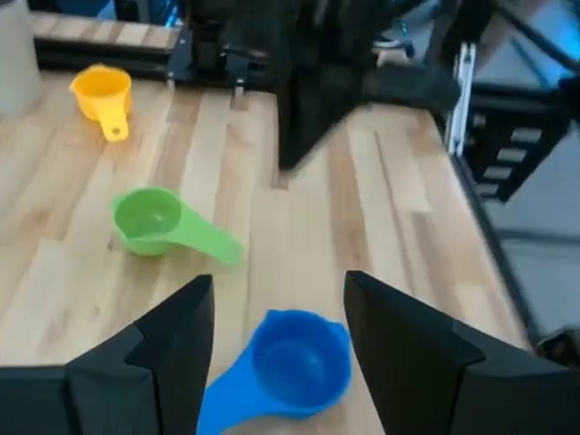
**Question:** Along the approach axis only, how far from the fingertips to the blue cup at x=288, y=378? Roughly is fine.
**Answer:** 0.17m.

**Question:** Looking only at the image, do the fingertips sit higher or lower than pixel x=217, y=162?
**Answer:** Lower.

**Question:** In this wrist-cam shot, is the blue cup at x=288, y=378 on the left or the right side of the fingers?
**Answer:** Right.

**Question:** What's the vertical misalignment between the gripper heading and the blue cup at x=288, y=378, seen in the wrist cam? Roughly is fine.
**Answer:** Down 0.19m.

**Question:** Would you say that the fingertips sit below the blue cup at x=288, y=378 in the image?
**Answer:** No.

